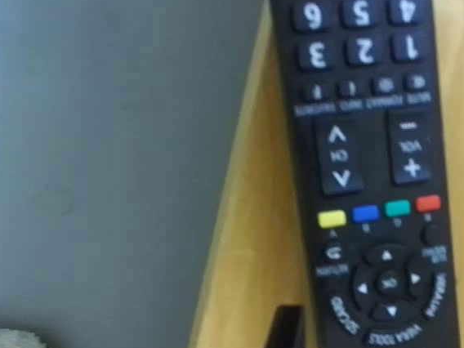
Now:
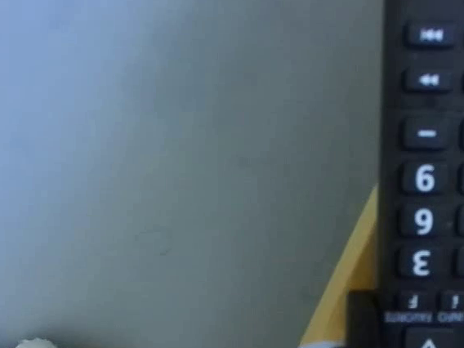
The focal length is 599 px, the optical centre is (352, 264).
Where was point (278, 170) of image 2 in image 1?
[166, 108]
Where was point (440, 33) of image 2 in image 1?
out of view
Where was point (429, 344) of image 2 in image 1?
[331, 144]
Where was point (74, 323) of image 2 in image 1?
out of view
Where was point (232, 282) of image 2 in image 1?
[144, 227]
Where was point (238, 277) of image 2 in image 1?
[150, 221]
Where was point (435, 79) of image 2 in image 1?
out of view
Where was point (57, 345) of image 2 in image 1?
out of view
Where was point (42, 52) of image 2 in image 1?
out of view
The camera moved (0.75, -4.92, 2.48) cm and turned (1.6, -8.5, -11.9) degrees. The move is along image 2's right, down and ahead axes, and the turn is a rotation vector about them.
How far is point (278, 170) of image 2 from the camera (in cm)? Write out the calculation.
In image 1: (166, 108)
Lens distortion: small
Corrected for the turn = (166, 108) rotated by (-1.6, 8.5, 11.9) degrees = (293, 105)
Shift in y = 105 - 170 = -65 px
Pixels from centre = 105 - 264 = -159 px
Depth = (focal length * move down - pixels from centre * move ahead) / shift = (599 * (-4.92) - (-159) * 2.48) / (-65) = (-2947.08 - (-394.32)) / (-65) = -2552.76 / (-65) = 39.3 cm
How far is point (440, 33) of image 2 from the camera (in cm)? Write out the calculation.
In image 1: out of view, so can't triangulate
Estimated depth: about 13.9 cm
